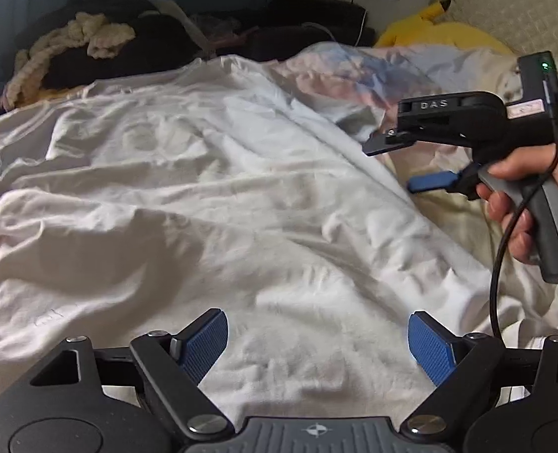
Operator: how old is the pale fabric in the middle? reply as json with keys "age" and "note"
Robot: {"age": null, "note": "can't tell from the photo"}
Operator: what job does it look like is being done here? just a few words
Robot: handling or folding cloth
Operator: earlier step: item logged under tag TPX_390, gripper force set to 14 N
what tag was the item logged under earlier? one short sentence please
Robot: the item was logged under tag TPX_390.
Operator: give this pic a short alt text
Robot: two grippers over rumpled pale fabric
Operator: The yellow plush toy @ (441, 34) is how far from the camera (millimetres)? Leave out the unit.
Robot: 876
